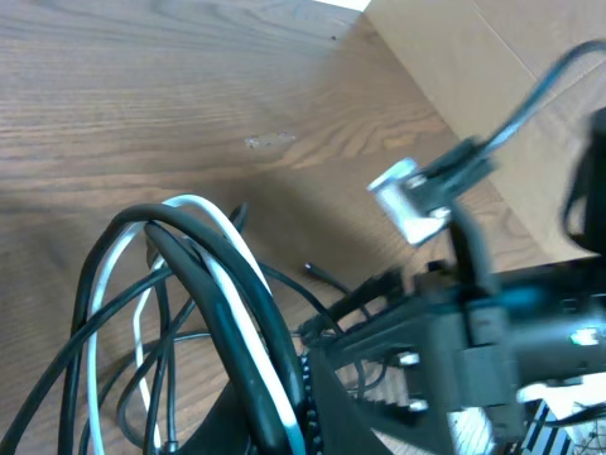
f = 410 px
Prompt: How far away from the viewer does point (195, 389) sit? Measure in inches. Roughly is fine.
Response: approximately 12 inches

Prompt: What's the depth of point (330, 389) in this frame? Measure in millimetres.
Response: approximately 74 millimetres

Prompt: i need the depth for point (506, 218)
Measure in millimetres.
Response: approximately 783 millimetres

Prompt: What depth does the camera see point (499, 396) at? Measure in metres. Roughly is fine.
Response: approximately 0.17 metres

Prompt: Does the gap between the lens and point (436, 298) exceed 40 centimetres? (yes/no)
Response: no

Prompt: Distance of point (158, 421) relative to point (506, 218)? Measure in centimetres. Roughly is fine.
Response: approximately 72 centimetres

